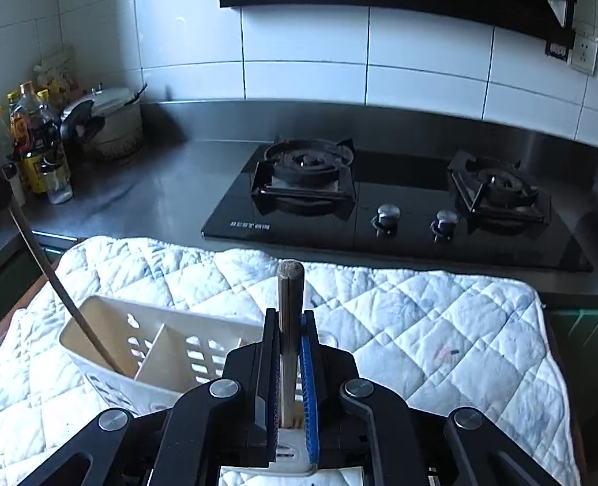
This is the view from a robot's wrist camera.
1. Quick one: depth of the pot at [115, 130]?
811 mm
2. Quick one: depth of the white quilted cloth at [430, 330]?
401 mm
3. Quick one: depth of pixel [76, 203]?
695 mm
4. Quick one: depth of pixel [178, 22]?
801 mm
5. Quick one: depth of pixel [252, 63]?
852 mm
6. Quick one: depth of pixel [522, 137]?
802 mm
